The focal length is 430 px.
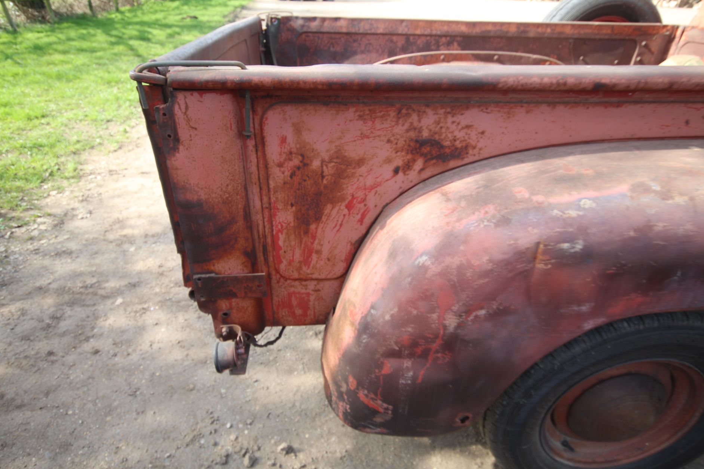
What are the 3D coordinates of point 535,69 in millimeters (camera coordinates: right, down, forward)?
(488, -438, 1154)

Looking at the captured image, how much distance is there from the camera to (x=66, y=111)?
517 cm

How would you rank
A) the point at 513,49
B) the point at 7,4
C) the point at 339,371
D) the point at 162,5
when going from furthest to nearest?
the point at 162,5
the point at 7,4
the point at 513,49
the point at 339,371

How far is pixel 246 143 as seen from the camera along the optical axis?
1217 mm

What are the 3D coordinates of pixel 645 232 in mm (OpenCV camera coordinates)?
(706, -5, 1042)

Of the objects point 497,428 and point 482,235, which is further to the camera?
point 497,428

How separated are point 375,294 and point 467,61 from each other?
6.52 feet

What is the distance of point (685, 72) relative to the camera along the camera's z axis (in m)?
1.13

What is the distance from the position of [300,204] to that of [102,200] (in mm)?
3005

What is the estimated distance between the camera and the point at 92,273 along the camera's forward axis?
2.80 metres

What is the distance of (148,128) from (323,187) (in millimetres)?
516

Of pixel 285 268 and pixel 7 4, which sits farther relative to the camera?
pixel 7 4

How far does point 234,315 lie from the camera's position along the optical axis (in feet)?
5.00

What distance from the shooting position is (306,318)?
1.56 m

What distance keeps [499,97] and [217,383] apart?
174 cm

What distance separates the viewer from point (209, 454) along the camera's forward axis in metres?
1.75

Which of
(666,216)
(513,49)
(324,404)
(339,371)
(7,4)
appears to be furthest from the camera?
(7,4)

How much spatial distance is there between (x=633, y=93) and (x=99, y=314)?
2.69 metres

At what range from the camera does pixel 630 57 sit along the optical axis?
2.87 meters

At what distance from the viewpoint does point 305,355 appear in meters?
2.22

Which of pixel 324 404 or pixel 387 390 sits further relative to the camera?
pixel 324 404

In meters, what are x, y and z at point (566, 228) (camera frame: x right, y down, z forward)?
(0.53, -0.02, 1.06)

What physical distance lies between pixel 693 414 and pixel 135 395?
2.22m
